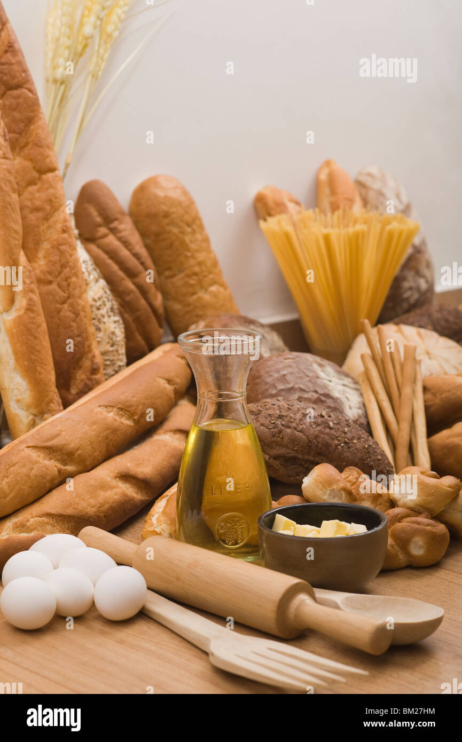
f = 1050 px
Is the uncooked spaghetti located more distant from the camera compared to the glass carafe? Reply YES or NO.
YES
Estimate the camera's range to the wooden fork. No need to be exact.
I'd estimate 0.9 metres.
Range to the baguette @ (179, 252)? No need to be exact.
Estimated at 1.5 metres.
